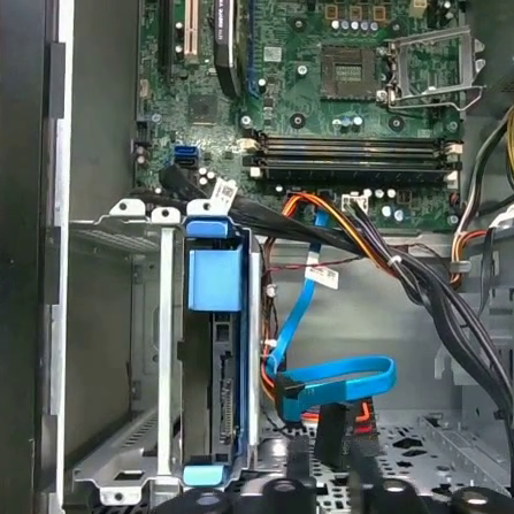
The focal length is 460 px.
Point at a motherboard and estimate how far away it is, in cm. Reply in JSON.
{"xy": [328, 93], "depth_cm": 34.2}
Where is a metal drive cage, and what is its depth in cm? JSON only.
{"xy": [167, 345], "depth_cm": 19.8}
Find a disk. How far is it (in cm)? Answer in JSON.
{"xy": [225, 385], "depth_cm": 20.2}
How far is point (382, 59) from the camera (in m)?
0.35
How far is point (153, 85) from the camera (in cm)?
33.8
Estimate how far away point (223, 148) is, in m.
0.34
